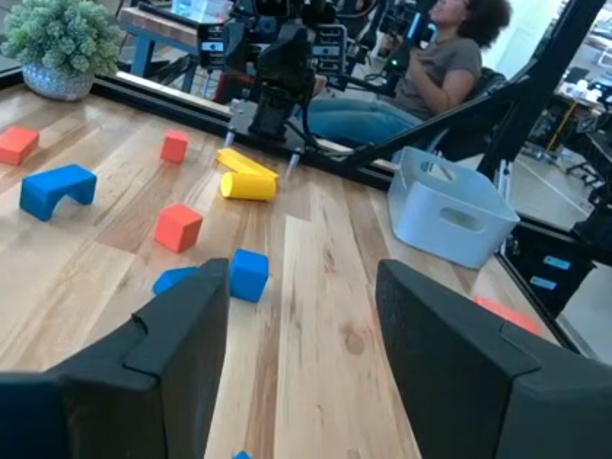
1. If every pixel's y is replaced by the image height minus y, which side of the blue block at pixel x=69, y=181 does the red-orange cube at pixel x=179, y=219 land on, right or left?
right
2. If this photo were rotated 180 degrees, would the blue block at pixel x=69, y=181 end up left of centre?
no
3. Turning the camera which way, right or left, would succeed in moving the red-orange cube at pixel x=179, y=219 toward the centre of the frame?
left
